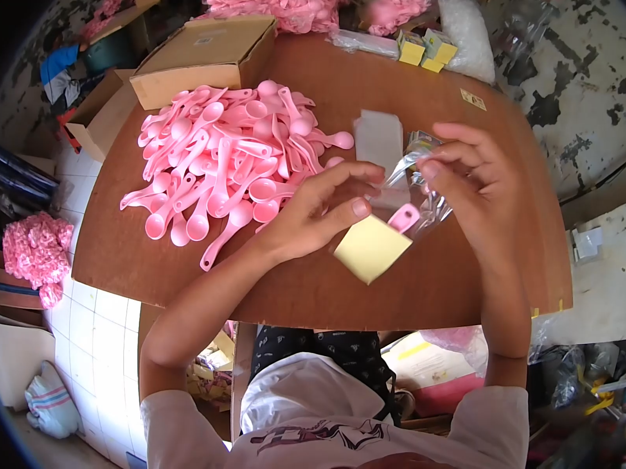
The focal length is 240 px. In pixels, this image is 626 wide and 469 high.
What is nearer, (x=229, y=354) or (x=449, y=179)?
(x=449, y=179)

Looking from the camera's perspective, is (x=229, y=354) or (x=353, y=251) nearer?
(x=353, y=251)

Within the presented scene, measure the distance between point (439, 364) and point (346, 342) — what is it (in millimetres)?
799

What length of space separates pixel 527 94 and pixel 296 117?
1740 mm

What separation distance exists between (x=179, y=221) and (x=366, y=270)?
276 mm

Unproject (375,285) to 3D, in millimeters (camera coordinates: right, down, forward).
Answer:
(88, 73, 332)

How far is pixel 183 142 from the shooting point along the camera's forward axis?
31.1 centimetres

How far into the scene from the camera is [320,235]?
0.701 feet

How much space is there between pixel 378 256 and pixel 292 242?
0.094m

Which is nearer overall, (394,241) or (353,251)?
(394,241)

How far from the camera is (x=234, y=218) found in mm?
326

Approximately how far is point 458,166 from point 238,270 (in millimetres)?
237

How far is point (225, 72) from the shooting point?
33.0 centimetres

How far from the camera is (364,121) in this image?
400 mm

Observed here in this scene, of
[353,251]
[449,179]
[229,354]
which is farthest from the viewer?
[229,354]

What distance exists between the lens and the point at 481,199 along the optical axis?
0.514 ft

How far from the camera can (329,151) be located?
15.38 inches

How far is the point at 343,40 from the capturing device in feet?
1.671

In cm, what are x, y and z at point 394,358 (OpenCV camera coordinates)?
(39.2, 62.1, 104.5)

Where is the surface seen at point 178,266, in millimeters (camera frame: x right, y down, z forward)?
(-198, 45, 314)

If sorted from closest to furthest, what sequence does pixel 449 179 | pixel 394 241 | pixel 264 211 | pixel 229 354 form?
pixel 449 179 → pixel 394 241 → pixel 264 211 → pixel 229 354

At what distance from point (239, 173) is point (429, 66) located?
64.9 centimetres

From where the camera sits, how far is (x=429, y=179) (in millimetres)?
177
